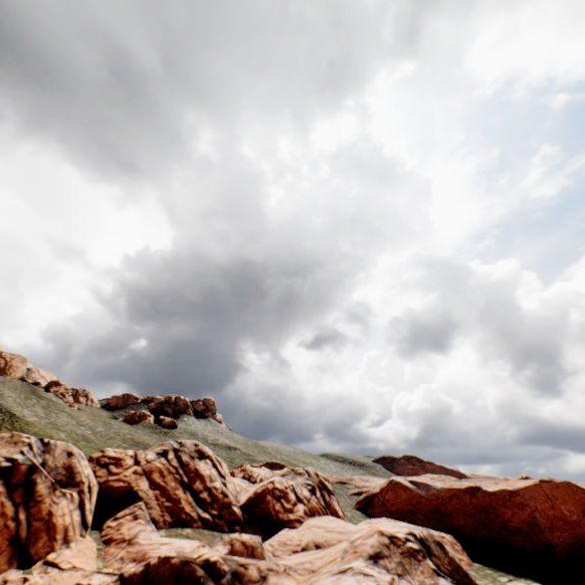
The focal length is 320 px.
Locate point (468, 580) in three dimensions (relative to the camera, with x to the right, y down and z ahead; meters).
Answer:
(10.45, 17.21, 18.94)

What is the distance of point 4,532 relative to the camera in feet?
60.5

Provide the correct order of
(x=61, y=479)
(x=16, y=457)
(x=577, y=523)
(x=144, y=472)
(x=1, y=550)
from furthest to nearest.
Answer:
(x=577, y=523)
(x=144, y=472)
(x=61, y=479)
(x=16, y=457)
(x=1, y=550)

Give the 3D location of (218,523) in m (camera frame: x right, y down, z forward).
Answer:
(-7.18, 22.34, 30.33)

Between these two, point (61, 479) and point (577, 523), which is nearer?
point (61, 479)

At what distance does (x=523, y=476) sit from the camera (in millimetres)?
59408

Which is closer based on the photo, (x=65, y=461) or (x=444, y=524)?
(x=65, y=461)

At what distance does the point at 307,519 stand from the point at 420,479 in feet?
77.8

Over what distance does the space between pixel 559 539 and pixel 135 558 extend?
2019 inches

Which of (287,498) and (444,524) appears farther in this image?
(444,524)

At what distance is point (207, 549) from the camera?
66.1ft

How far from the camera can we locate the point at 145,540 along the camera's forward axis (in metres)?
23.3

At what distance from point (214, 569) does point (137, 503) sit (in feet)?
42.8

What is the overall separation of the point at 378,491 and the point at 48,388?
248ft

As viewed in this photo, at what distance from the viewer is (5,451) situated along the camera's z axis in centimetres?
2178

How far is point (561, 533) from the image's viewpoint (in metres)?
41.4

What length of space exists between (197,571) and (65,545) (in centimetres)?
999

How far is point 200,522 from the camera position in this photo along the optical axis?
2971 centimetres

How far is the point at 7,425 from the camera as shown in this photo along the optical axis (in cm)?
4231

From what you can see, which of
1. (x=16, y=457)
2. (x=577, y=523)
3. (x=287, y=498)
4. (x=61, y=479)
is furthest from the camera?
(x=577, y=523)

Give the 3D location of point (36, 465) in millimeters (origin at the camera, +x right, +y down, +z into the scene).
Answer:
(-17678, 11930, 21566)

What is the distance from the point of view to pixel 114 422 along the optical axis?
67.6 meters

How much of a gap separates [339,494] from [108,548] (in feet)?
138
